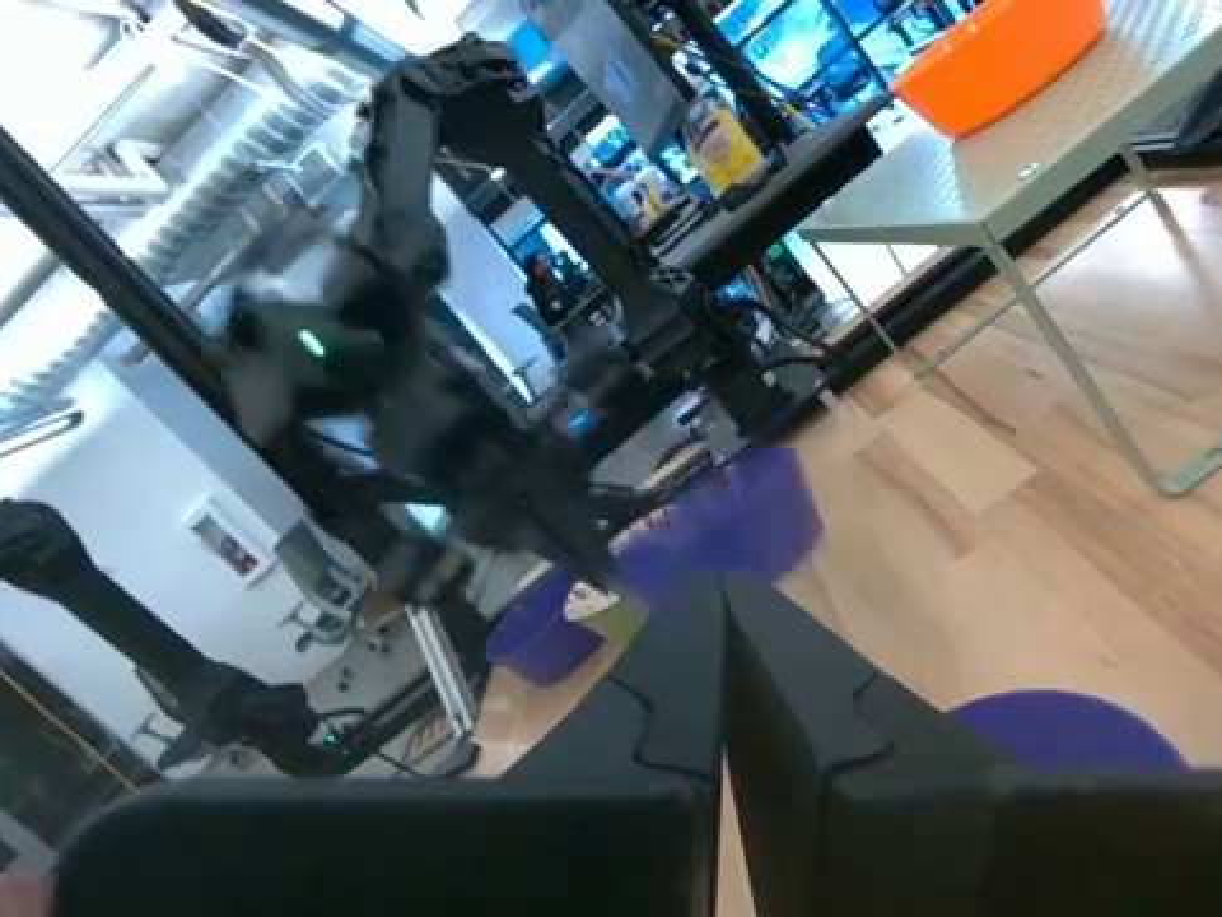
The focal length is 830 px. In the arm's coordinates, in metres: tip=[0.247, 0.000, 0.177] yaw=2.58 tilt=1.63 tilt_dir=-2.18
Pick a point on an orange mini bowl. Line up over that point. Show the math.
Orange mini bowl: at (1009, 49)
Spot straight below the gripper: below the picture
Gap right in the picture ≈ 0.225 m
Gap up in the picture ≈ 0.372 m
Picture right, in the arm's axes = (cos(yaw), sin(yaw)) = (cos(2.58), sin(2.58)) = (-0.846, 0.533)
Picture up, in the arm's axes = (-sin(yaw), cos(yaw)) = (-0.533, -0.846)
Move = gap right * picture right + gap up * picture up = 0.225 * (-0.846, 0.533) + 0.372 * (-0.533, -0.846) = (-0.389, -0.195) m
Goal = tip + move = (0.247, 0.000) + (-0.389, -0.195) = (-0.142, -0.195) m
Length of the move = sqrt((-0.389)^2 + (-0.195)^2) = 0.435 m
Lined up to begin with (within 0.02 m)? 0.435 >= 0.02, so no
